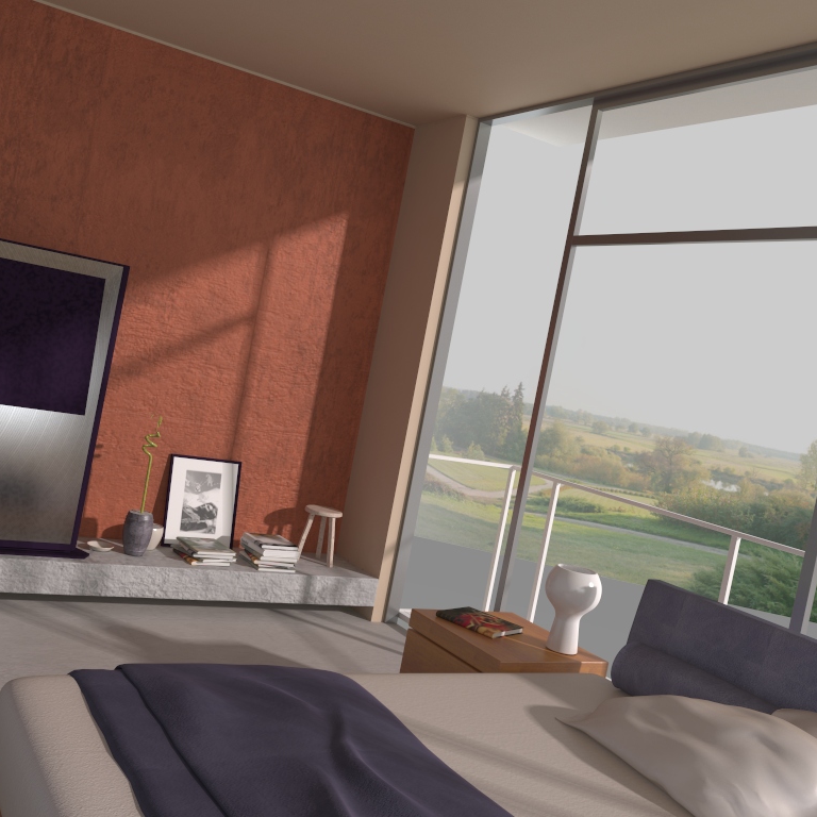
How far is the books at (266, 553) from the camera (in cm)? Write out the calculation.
Opposite edges: (244, 550), (298, 556)
Physical size: about 32.8 cm
Apparent size = sqrt((298 - 244)^2 + (556 - 550)^2) = 54 px
Focal length: about 940 px
Distance from the camera = focal length * physical size / apparent size = 940 * 32.8 / 54 = 571.0 cm
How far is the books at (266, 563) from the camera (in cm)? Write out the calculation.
Opposite edges: (237, 553), (293, 570)
Physical size: about 35.3 cm
Apparent size = sqrt((293 - 237)^2 + (570 - 553)^2) = 59 px
Distance from the camera = focal length * physical size / apparent size = 940 * 35.3 / 59 = 562.4 cm
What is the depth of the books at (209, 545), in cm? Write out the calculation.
Opposite edges: (177, 537), (235, 554)
Physical size: about 35.4 cm
Apparent size = sqrt((235 - 177)^2 + (554 - 537)^2) = 60 px
Distance from the camera = focal length * physical size / apparent size = 940 * 35.4 / 60 = 554.6 cm
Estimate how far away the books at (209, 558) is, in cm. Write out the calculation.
Opposite edges: (172, 549), (235, 560)
Physical size: about 37.5 cm
Apparent size = sqrt((235 - 172)^2 + (560 - 549)^2) = 64 px
Distance from the camera = focal length * physical size / apparent size = 940 * 37.5 / 64 = 550.8 cm
